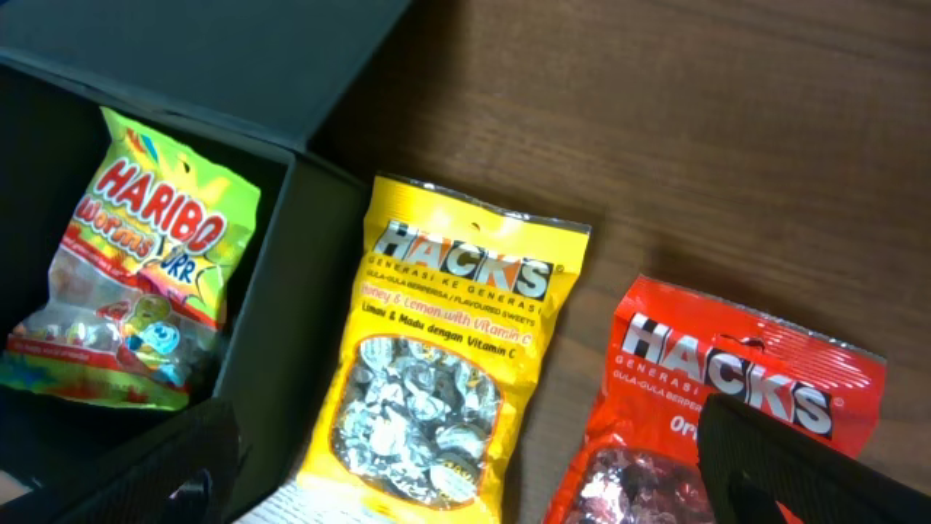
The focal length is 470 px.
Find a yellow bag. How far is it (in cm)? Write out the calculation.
Location: (470, 268)
Opposite edges: (342, 343), (531, 391)
Size in the image = sqrt((531 - 342)^2 + (391 - 343)^2) = 195 px
Real size: about 9.7 cm
Distance = focal length * real size / size in the image = 470 * 9.7 / 195 = 23.4 cm
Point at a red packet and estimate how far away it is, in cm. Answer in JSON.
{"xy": [696, 347], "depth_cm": 20.9}
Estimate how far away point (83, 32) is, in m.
0.228
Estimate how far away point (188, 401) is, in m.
0.260
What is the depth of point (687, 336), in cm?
21.1
